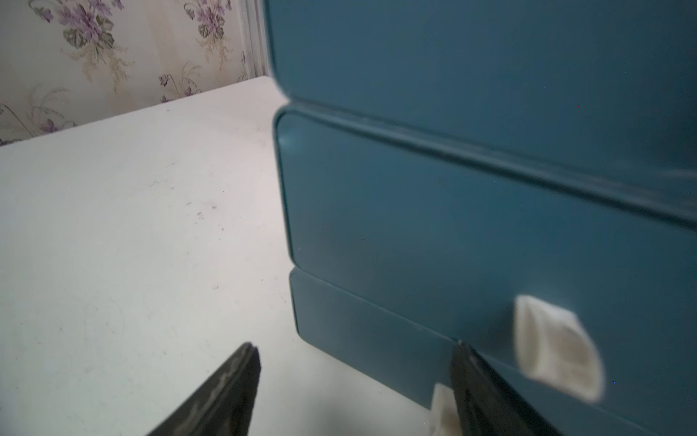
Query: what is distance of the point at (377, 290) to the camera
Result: 10.2 centimeters from the camera.
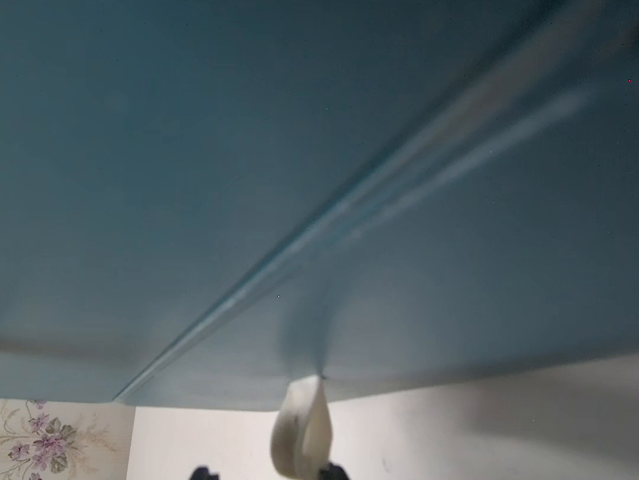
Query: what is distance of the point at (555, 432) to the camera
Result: 9.2 centimeters from the camera.
